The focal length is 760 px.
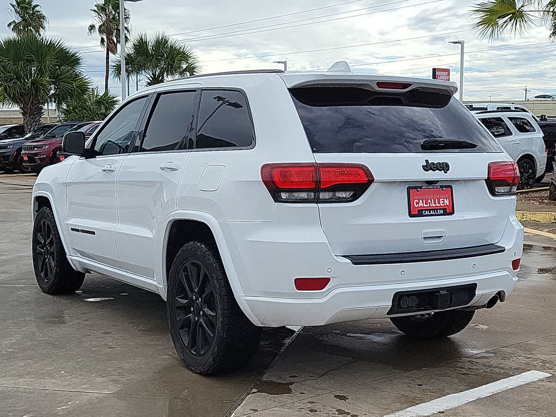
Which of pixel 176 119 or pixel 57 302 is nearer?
pixel 176 119

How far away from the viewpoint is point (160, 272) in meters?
4.92

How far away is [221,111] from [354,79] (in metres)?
0.87

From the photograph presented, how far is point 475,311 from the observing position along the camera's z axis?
6.25 metres

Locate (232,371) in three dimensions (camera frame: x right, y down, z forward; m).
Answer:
(-0.27, 0.97, 4.49)

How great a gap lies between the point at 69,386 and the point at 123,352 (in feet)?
2.29

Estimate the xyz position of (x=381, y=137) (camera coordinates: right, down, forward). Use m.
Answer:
(0.58, -0.40, 4.26)

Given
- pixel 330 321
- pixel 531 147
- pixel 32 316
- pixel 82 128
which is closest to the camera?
pixel 330 321

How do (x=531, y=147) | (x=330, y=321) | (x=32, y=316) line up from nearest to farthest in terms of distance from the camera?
(x=330, y=321), (x=32, y=316), (x=531, y=147)

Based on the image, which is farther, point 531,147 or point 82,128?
point 82,128

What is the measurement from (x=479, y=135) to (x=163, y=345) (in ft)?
8.30

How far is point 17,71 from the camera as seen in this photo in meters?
28.4

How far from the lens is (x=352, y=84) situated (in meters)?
4.36

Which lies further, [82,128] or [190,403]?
[82,128]

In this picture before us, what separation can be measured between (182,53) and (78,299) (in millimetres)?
27846

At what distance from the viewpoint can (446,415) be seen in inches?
156

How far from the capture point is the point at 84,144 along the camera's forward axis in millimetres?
6074

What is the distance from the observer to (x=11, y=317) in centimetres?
598

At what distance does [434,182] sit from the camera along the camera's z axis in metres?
4.27

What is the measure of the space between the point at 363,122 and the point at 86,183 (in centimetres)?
262

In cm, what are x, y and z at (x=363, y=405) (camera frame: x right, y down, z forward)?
(46, 106, 409)

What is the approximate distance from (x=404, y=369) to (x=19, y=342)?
8.68ft

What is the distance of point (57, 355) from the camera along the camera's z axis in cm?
500
